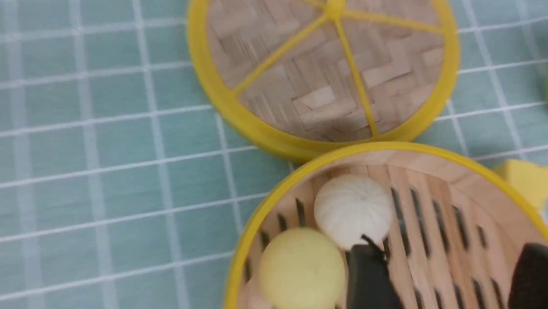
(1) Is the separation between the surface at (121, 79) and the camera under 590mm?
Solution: yes
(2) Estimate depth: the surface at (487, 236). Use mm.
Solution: Depth: 314mm.
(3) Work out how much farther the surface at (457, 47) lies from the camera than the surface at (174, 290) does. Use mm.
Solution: My estimate is 65mm.
